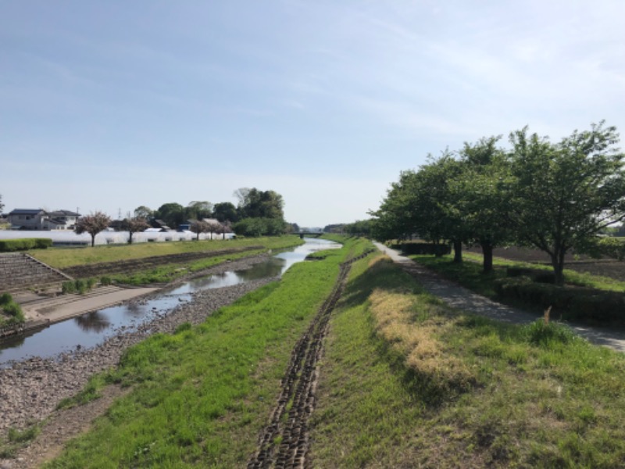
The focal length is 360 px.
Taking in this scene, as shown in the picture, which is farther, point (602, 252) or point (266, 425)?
point (602, 252)

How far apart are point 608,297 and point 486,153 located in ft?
64.7

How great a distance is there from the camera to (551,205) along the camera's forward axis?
1598 cm

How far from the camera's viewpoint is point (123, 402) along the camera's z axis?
1048 centimetres

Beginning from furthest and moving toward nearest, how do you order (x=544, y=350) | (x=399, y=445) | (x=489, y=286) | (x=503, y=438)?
1. (x=489, y=286)
2. (x=544, y=350)
3. (x=399, y=445)
4. (x=503, y=438)

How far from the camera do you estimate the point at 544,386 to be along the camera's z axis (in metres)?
6.04

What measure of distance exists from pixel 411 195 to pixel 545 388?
911 inches

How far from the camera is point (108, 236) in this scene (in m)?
59.7

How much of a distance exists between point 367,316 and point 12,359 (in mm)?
15062

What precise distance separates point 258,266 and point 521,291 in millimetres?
42509

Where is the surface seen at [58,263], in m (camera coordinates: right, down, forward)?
(-23.54, 2.64, 33.56)

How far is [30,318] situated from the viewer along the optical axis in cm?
2055

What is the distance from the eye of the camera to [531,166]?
16.3 m

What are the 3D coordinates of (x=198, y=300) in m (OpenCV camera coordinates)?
(-8.69, 5.01, 27.55)

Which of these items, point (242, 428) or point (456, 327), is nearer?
point (242, 428)

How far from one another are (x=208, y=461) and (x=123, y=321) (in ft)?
56.2

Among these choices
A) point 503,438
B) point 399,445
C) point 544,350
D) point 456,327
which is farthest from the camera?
point 456,327

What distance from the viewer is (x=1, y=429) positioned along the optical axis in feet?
32.0

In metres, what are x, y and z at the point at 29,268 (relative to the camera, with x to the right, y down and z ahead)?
(-23.73, 2.85, 30.39)

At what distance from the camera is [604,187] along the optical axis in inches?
608

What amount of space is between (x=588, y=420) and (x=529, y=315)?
9.41m

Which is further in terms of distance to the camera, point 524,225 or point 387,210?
point 387,210

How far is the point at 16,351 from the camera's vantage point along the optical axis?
54.0 feet
